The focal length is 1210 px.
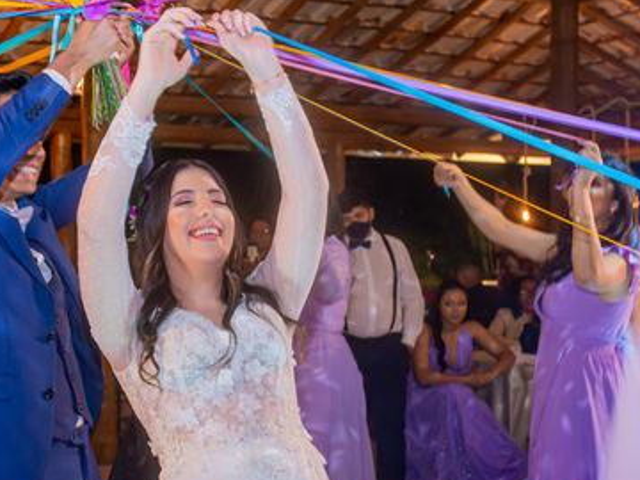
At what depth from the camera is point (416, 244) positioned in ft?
54.2

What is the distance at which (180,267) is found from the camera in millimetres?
2488

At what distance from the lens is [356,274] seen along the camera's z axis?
6.60 meters

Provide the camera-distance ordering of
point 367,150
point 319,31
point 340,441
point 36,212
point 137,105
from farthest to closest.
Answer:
point 367,150 → point 319,31 → point 340,441 → point 36,212 → point 137,105

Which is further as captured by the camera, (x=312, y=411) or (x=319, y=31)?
(x=319, y=31)

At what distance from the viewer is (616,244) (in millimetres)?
3714

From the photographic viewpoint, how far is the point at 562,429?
3984mm

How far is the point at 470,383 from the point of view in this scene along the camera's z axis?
7.10 m

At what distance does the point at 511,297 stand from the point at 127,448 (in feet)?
13.7

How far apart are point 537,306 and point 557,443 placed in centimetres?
58

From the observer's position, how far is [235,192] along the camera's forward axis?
621 inches

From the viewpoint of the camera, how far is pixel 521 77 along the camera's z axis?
604 inches

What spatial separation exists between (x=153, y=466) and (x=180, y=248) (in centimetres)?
221

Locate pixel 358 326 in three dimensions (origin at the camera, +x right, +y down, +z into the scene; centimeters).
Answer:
(21, 48, 682)

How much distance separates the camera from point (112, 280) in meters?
2.36

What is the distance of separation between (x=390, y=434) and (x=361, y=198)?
1.43 meters

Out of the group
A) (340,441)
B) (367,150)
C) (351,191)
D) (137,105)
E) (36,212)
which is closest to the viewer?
(137,105)

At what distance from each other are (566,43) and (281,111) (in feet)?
28.2

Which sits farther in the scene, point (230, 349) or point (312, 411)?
point (312, 411)

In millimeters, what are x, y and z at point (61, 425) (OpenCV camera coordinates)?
(-592, 426, 2750)

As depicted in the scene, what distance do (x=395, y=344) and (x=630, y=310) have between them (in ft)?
9.22

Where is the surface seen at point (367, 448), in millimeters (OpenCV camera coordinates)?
(196, 876, 5105)

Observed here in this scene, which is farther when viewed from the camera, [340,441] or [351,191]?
[351,191]
